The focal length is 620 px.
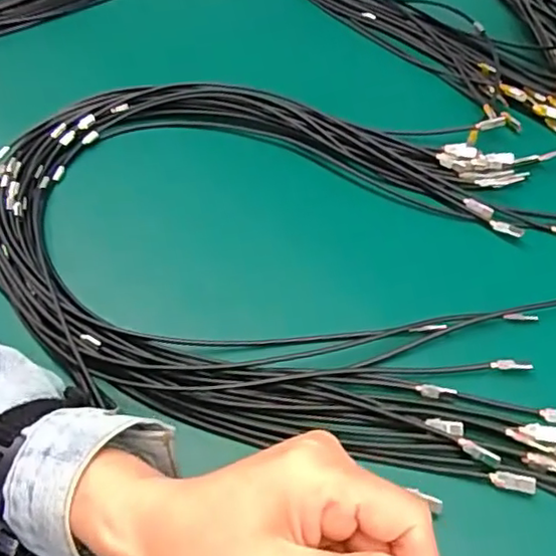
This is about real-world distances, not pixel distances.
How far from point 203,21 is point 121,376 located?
1.790 feet

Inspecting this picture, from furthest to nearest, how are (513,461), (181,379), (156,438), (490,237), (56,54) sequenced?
(56,54)
(490,237)
(181,379)
(513,461)
(156,438)

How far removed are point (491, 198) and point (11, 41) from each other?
58.8cm

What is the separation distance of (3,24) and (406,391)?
25.43 inches

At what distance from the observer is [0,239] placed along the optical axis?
19.35 inches

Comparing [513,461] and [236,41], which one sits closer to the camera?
[513,461]

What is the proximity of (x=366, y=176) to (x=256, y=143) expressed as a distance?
0.110m

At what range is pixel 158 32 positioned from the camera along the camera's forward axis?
2.569ft

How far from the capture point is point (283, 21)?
76.4 cm

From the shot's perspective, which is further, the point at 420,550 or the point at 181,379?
the point at 181,379

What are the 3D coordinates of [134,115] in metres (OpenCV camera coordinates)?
(-0.140, -0.159, 0.592)

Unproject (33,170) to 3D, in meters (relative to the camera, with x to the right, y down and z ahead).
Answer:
(-0.219, -0.097, 0.549)

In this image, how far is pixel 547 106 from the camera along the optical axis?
0.547 m

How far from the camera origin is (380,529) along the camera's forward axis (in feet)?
0.745

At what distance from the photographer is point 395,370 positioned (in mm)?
416

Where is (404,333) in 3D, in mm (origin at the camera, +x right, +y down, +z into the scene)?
(86, 37, 431)

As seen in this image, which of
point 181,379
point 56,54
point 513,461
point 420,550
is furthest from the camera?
point 56,54

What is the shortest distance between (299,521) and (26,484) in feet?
0.408

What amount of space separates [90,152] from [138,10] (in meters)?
0.301

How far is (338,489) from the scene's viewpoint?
0.734 feet

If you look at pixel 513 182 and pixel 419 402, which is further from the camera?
pixel 513 182

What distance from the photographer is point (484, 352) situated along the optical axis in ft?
1.385

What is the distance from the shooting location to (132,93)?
1.927 ft
